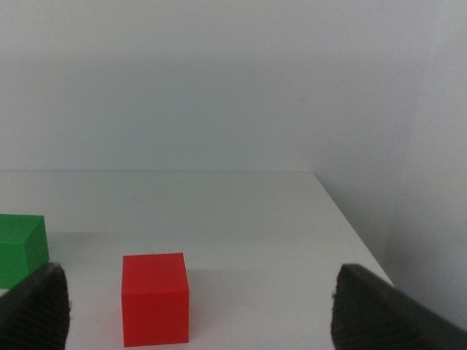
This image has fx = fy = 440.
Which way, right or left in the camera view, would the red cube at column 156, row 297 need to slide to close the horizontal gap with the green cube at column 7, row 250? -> left
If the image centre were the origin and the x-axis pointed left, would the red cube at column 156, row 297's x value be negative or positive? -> positive
